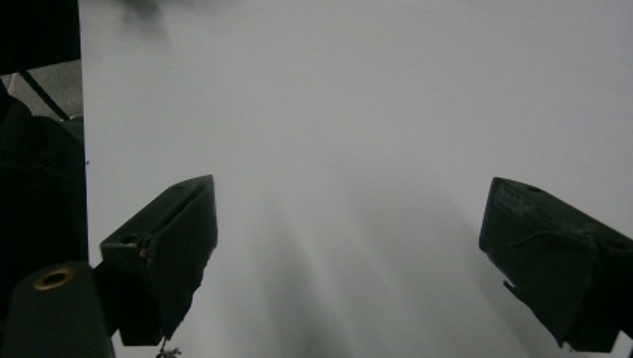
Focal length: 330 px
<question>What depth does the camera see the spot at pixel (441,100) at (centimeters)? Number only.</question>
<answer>21</answer>
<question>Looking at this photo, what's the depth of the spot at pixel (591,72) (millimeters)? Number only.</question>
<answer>222</answer>
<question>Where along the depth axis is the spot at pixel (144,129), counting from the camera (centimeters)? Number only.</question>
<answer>22</answer>
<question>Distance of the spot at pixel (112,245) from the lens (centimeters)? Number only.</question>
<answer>6</answer>
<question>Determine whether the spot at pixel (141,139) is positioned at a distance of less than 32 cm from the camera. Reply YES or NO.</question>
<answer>YES</answer>
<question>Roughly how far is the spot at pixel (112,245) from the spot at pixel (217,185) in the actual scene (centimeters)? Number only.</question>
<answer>12</answer>
